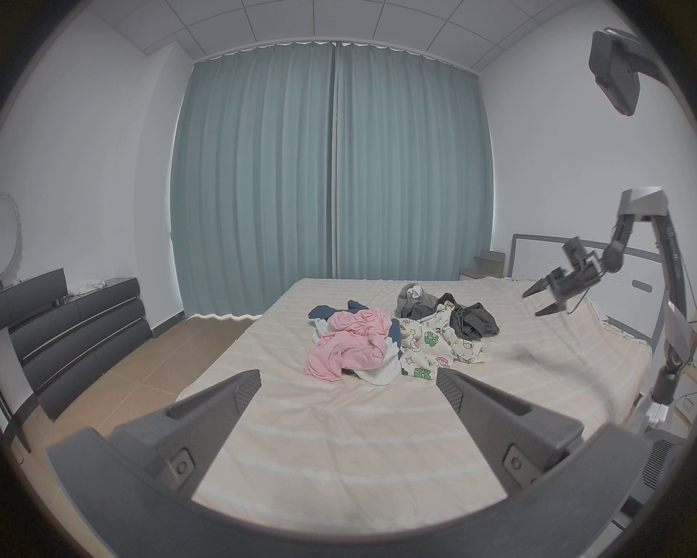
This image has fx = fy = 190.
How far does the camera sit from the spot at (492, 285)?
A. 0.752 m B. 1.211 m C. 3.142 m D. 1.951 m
B
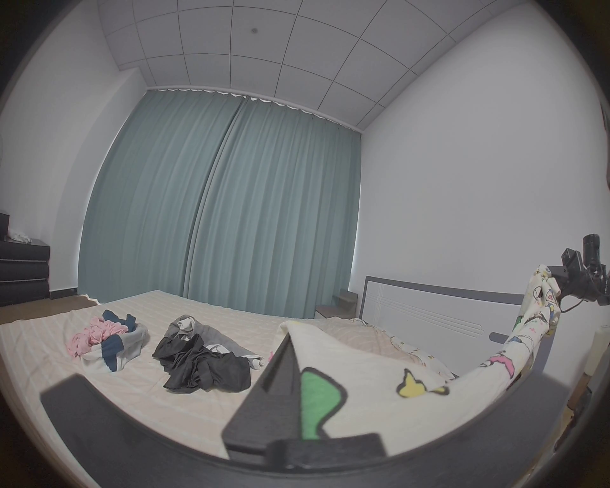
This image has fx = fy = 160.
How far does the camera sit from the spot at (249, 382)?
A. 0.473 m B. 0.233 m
A
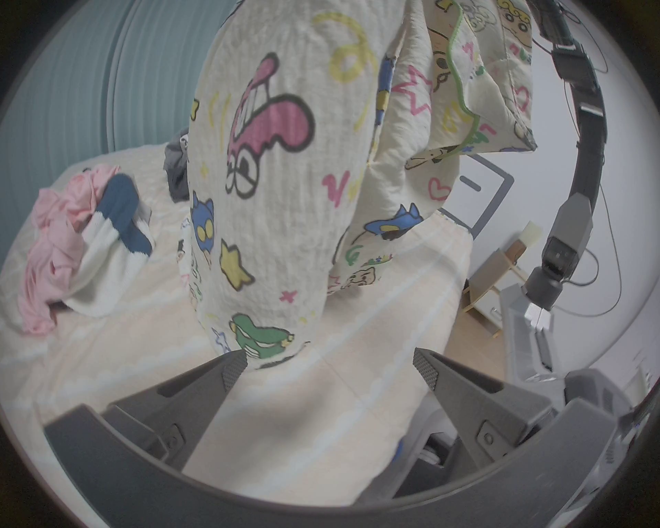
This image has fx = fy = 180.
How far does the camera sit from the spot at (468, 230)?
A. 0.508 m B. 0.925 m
B
